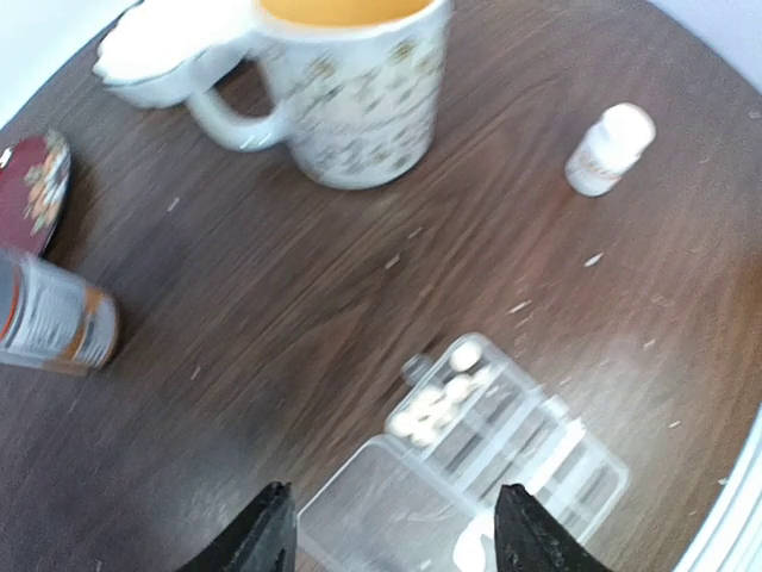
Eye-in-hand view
Reading the image from its right edge, does the small white bottle at (x=612, y=145) come later than the pill at (x=467, y=354)? -> no
Does the pill at (x=467, y=354) sit sideways between the small white bottle at (x=612, y=145) and the image's right edge? -> no
